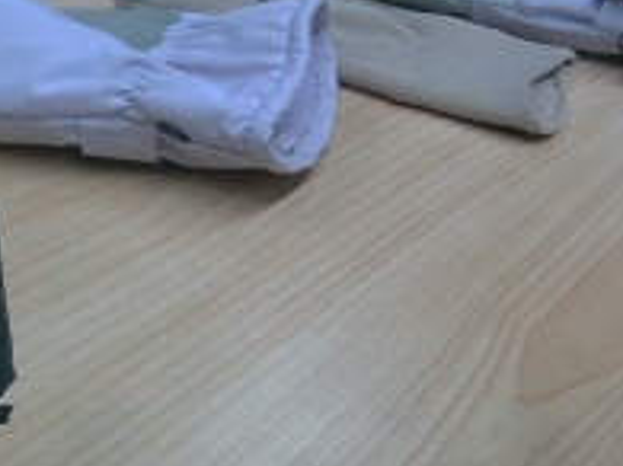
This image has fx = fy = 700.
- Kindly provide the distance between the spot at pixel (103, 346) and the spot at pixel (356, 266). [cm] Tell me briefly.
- Around 7.5 cm.
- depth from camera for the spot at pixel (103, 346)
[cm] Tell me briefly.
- It's 17.6 cm away.
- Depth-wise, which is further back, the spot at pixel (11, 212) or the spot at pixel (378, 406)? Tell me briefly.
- The spot at pixel (11, 212) sits farther back.
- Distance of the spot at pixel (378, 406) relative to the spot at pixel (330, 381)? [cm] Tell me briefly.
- About 1.3 cm.
